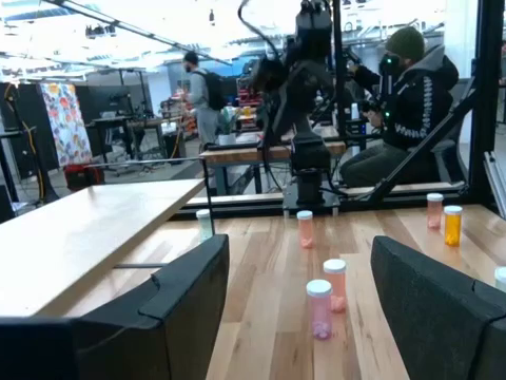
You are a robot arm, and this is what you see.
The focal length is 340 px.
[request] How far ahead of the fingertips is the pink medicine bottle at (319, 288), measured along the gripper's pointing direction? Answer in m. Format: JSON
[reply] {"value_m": 0.207}
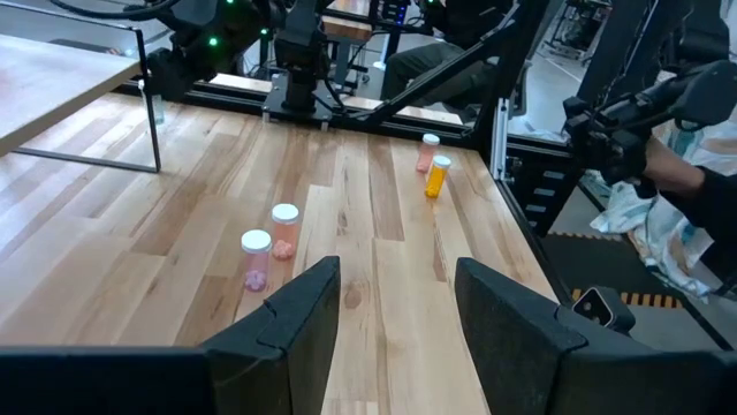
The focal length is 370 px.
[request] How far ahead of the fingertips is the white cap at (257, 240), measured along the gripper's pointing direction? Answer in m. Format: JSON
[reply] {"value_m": 0.218}
